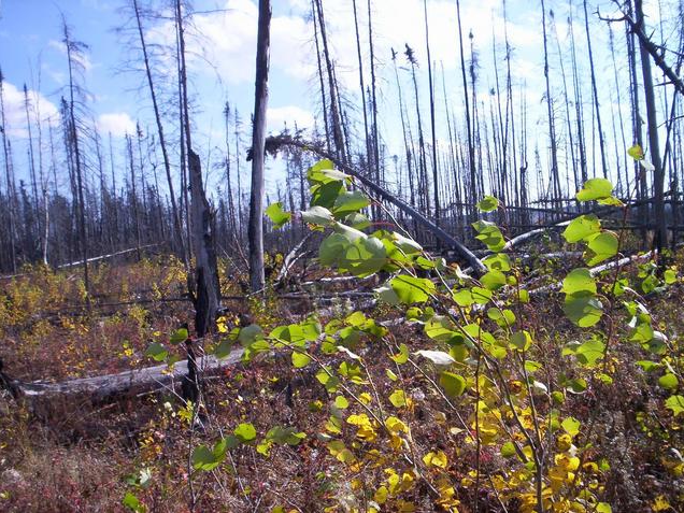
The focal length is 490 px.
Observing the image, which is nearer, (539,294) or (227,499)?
(227,499)

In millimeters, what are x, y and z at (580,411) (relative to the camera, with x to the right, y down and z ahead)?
(1204, 783, 2449)

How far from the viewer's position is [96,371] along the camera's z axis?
630 cm

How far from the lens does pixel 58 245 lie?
32.2 m

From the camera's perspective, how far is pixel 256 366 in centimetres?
401

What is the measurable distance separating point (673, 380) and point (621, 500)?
881 mm

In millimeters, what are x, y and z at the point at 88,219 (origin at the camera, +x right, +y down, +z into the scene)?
(-18671, -2696, 35844)

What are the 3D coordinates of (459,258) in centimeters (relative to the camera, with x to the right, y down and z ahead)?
(196, 4, 806)

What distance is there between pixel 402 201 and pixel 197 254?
262 cm

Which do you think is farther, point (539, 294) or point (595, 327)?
point (539, 294)

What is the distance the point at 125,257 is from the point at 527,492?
2748 cm

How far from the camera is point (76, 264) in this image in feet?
64.1

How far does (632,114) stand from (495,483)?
1676 centimetres

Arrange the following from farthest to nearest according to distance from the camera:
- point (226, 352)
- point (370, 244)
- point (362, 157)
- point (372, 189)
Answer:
point (362, 157) → point (372, 189) → point (226, 352) → point (370, 244)

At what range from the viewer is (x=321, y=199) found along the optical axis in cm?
89

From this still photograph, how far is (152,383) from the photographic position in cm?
456

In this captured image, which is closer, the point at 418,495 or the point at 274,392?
the point at 418,495

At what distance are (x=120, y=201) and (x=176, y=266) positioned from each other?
1090 inches

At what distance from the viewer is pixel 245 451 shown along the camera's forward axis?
293cm

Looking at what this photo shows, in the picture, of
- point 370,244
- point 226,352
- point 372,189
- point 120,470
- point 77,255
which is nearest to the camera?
point 370,244

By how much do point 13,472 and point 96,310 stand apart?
22.7ft

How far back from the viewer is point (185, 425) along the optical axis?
11.4 ft

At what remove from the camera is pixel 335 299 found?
5.57 meters
